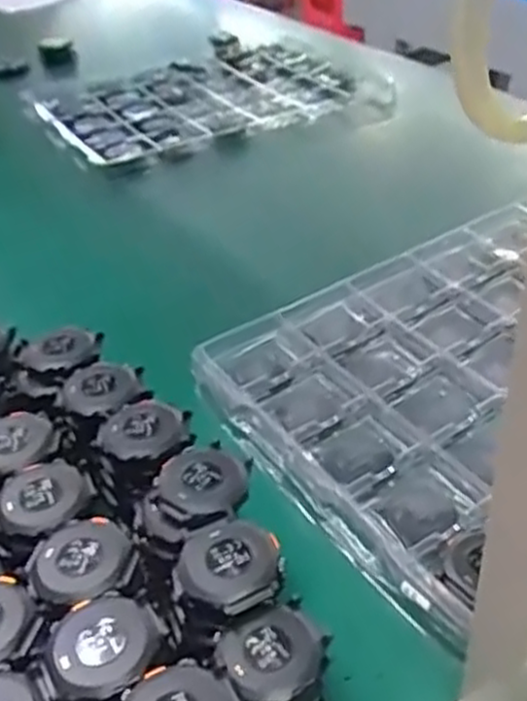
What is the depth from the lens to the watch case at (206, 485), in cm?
41.9
